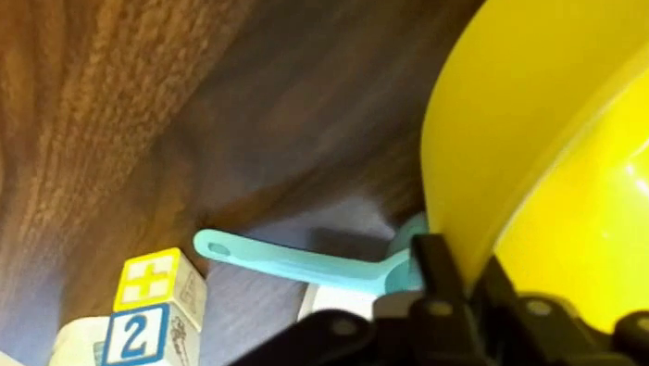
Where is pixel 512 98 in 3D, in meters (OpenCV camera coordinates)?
(0.039, -0.018, 0.143)

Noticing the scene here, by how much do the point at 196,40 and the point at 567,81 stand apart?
5.54 inches

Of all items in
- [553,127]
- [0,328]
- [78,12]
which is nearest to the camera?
[553,127]

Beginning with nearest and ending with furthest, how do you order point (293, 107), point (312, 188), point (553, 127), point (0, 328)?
point (553, 127), point (293, 107), point (312, 188), point (0, 328)

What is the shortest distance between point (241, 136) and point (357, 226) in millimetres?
74

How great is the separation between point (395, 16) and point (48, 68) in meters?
0.12

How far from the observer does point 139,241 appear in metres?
0.31

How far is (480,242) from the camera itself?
0.454 feet

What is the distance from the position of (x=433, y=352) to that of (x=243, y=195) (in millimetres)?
192

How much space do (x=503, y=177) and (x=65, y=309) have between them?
27.7cm

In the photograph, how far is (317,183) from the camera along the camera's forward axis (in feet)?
0.94

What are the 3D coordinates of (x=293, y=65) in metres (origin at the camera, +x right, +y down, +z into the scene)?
(-0.011, -0.041, 0.241)

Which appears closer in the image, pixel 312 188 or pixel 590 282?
pixel 590 282

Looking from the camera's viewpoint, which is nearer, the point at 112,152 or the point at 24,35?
the point at 24,35

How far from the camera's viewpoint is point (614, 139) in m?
0.24

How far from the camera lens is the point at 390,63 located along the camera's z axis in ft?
0.79

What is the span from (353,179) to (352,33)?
72 mm

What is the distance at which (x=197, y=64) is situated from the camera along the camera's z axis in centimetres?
23.9

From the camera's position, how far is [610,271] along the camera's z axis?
0.24 metres

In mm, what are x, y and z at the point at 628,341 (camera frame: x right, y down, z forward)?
(53, 28, 117)

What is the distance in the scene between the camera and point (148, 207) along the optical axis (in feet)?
0.96

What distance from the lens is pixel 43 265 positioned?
32.0 centimetres
